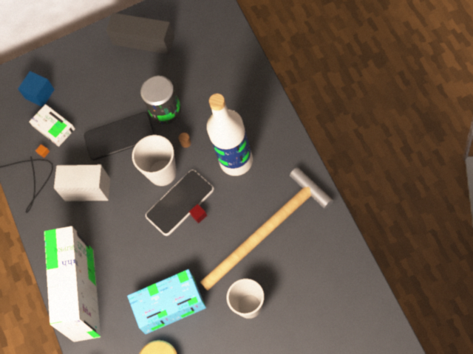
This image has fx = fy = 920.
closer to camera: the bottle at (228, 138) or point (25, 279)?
The bottle at (228, 138)
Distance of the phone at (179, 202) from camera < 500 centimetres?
Yep
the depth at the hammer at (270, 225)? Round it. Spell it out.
Two hundred one centimetres
